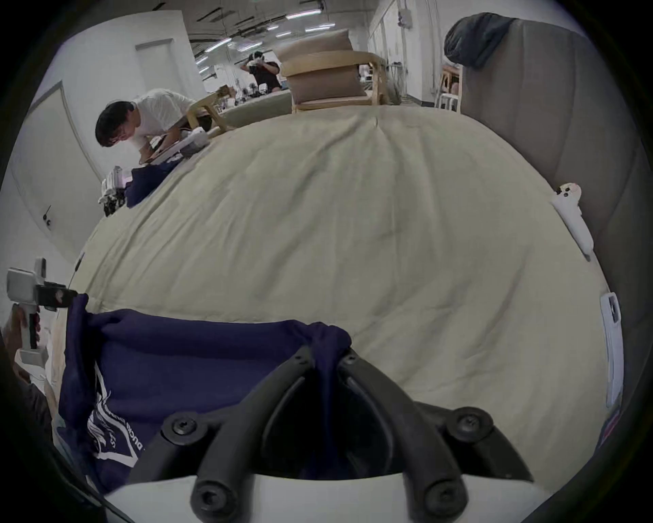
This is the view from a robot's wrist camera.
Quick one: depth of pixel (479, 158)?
about 22.8 cm
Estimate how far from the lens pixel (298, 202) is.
about 20.4 cm
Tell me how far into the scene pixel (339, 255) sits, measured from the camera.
about 15.5 cm
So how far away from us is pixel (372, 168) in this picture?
about 22.6 cm
